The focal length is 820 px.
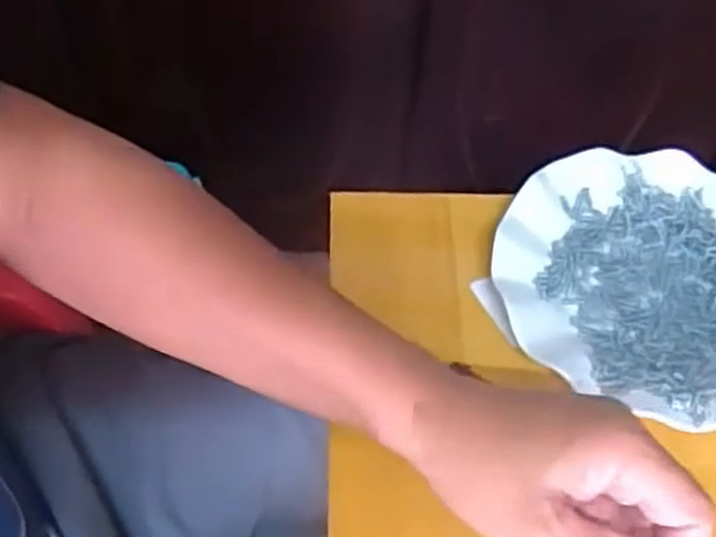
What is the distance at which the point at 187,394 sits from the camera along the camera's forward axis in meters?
0.512

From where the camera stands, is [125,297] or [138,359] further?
[138,359]

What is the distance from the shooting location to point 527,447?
327mm

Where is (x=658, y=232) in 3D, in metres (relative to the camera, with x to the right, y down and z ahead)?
(0.178, -0.019, 0.508)

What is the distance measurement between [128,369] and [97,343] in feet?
0.101

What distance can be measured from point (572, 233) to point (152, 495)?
0.300 metres

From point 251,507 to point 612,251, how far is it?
27.2 cm

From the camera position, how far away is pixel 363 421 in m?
0.363

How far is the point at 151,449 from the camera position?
49.1 cm

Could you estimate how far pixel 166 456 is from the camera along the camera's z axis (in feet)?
1.616

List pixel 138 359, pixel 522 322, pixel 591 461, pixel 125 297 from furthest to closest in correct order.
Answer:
pixel 138 359
pixel 522 322
pixel 125 297
pixel 591 461

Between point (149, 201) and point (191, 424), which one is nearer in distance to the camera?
point (149, 201)

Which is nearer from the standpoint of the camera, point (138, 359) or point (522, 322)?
point (522, 322)

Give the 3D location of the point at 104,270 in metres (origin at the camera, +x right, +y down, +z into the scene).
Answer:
(-0.114, 0.002, 0.367)

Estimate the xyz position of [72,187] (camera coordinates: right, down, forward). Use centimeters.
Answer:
(-12.6, -3.4, 36.5)

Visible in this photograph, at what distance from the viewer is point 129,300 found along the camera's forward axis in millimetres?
376

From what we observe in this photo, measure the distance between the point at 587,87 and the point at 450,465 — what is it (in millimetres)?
617

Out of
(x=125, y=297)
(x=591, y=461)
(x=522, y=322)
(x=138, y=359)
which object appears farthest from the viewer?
(x=138, y=359)

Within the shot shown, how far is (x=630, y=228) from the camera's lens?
1.677 feet

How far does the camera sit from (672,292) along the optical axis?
0.486 metres

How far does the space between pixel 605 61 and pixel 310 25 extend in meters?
0.292

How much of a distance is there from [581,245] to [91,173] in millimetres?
286

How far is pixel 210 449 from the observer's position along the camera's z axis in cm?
50.1
